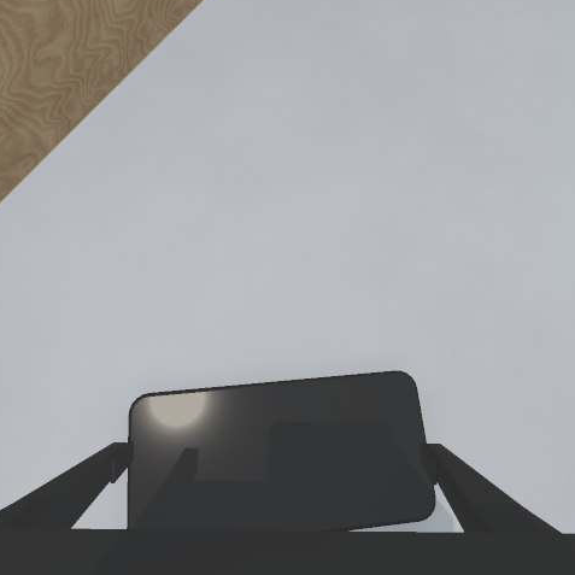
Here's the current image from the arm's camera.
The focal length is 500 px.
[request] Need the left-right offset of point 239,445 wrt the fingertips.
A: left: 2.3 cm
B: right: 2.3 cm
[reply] A
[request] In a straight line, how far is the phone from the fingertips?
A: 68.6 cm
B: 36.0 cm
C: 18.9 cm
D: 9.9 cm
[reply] D
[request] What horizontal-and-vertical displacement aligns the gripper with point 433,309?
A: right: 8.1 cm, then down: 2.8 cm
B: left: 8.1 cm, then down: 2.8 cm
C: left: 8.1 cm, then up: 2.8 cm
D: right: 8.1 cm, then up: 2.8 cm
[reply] D
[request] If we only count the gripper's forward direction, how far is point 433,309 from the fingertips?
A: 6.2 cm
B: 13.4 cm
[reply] B
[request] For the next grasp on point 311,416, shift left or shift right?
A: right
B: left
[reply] A
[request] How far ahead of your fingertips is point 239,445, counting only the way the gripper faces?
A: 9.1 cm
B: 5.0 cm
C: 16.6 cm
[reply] A
